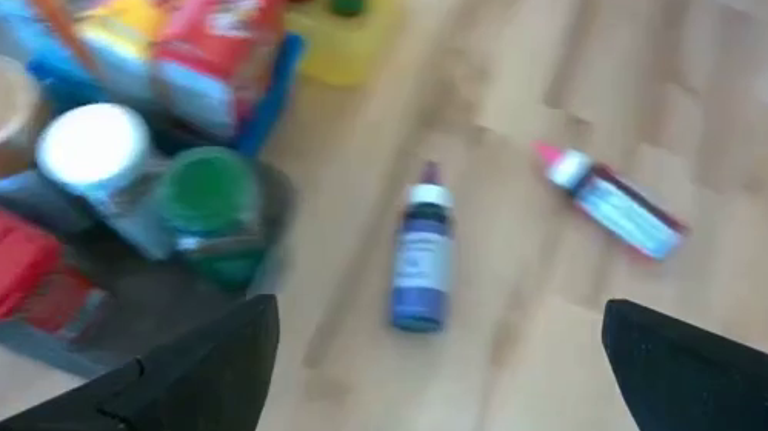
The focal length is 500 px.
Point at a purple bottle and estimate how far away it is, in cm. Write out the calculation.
Location: (422, 262)
Endpoints: (399, 244), (450, 249)
Span in the image = √((450 - 399)² + (249 - 244)²) = 51 px
True span ≈ 3.3 cm
Distance from the camera = focal length × true span / span in the image = 500 × 3.3 / 51 = 32.4 cm
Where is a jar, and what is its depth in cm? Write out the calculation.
Location: (97, 157)
Endpoints: (95, 207), (150, 140)
Span in the image = √((150 - 95)² + (207 - 140)²) = 87 px
True span ≈ 4.2 cm
Distance from the camera = focal length × true span / span in the image = 500 × 4.2 / 87 = 24.1 cm
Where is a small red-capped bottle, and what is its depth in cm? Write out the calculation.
Location: (601, 193)
Endpoints: (536, 145), (674, 248)
Span in the image = √((674 - 536)² + (248 - 145)²) = 172 px
True span ≈ 12.1 cm
Distance from the camera = focal length × true span / span in the image = 500 × 12.1 / 172 = 35.2 cm
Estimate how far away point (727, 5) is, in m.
0.483
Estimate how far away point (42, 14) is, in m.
0.266
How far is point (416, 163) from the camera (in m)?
0.383
